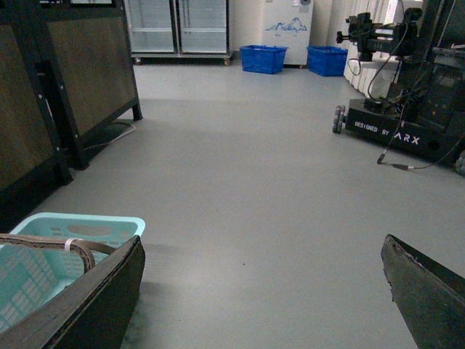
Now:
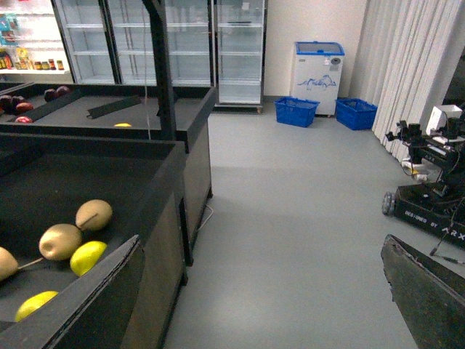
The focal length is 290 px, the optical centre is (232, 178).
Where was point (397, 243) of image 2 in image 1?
on the gripper
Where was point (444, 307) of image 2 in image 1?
on the gripper
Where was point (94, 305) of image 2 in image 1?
on the gripper
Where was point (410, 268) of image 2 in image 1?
on the gripper
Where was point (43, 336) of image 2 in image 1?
on the gripper
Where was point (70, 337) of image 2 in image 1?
on the gripper
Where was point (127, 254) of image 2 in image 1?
on the gripper
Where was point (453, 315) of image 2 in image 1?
on the gripper
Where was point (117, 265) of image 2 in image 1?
on the gripper
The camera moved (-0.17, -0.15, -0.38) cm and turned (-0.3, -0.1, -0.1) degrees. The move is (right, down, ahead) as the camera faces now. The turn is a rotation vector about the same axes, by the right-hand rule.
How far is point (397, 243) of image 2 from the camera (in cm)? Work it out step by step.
In image 1: it moves with the camera, so can't triangulate
Estimated depth ≈ 9.2 cm
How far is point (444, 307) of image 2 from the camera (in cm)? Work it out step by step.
In image 1: it moves with the camera, so can't triangulate
Estimated depth ≈ 7.5 cm
